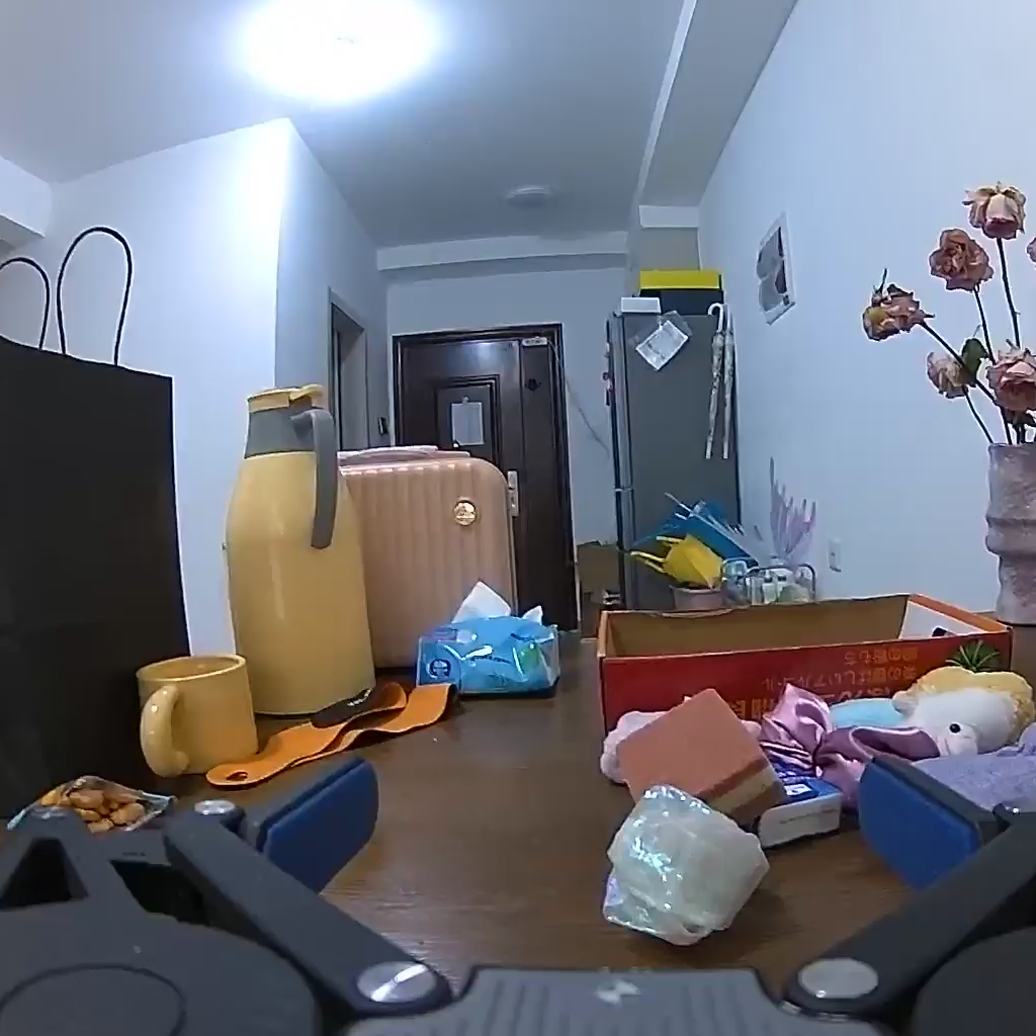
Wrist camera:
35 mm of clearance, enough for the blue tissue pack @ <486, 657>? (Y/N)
N
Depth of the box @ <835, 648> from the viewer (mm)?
About 540 mm.
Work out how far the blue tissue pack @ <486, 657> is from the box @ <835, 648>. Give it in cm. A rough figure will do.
Just about 33 cm.
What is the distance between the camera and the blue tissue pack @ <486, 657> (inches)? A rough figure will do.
About 28 in from the camera.
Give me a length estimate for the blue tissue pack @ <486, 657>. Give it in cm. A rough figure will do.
It's 14 cm long.
